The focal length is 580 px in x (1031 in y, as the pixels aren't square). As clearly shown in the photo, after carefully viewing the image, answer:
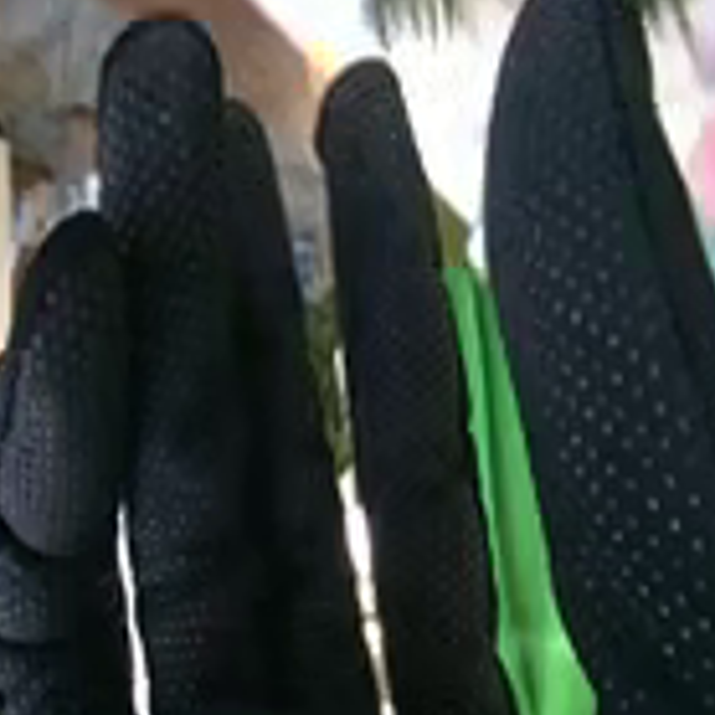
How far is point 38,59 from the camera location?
1.804 meters

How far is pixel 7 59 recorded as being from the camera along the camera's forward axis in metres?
1.777

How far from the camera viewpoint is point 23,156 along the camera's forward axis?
2.101 metres

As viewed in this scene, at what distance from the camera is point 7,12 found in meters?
1.657
